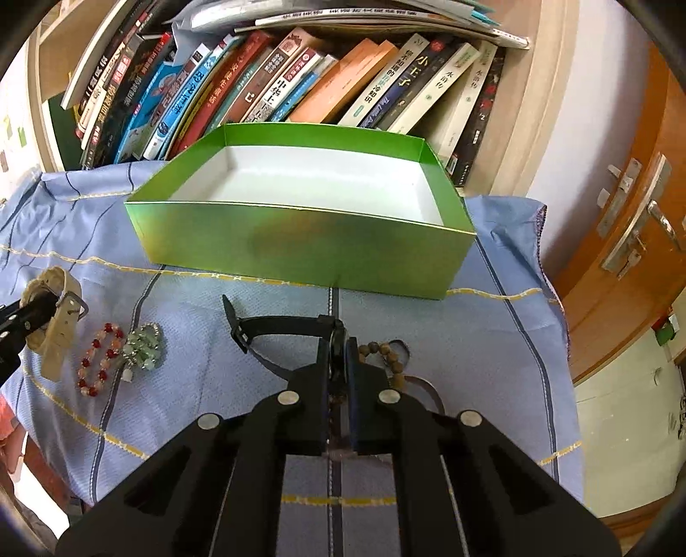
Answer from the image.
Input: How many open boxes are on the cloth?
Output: One box
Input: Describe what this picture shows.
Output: A black gripper reaches over a blue cloth with bracelets and watch-like bands on it, in front of an open green box, with a shelf of books behind and a wooden door on the right.
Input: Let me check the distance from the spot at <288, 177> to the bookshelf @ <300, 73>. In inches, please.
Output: 5.6 in
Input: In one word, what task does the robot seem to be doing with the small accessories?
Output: Sorting
